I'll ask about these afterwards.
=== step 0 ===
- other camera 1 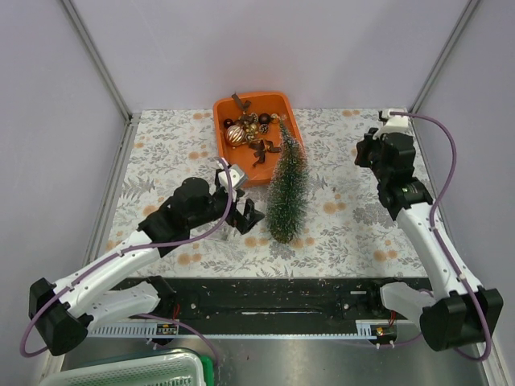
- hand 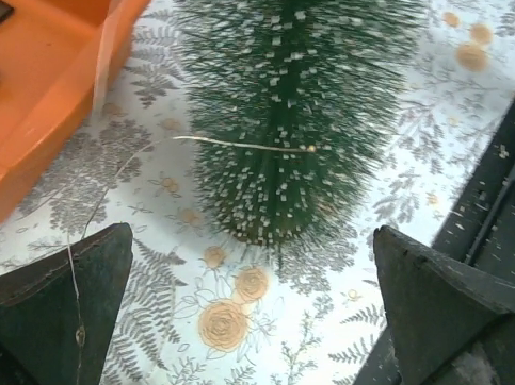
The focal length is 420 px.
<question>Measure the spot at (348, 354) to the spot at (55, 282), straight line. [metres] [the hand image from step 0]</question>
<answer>approx. 0.308 m</answer>
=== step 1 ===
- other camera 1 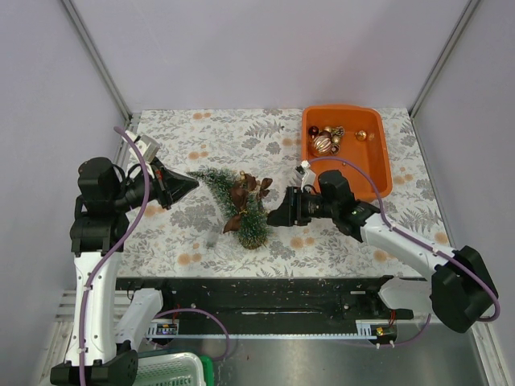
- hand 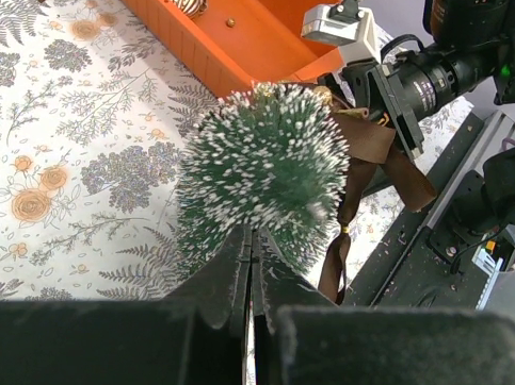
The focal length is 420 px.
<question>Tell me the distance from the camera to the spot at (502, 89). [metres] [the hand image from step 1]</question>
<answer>approx. 0.373 m</answer>
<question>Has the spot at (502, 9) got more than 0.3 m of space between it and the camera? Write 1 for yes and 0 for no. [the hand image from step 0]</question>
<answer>1</answer>
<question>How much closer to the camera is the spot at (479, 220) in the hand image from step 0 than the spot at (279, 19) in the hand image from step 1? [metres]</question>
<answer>0.314 m</answer>
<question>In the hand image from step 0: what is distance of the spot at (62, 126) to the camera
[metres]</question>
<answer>approx. 0.276 m</answer>
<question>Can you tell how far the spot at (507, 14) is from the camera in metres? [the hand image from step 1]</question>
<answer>approx. 0.329 m</answer>
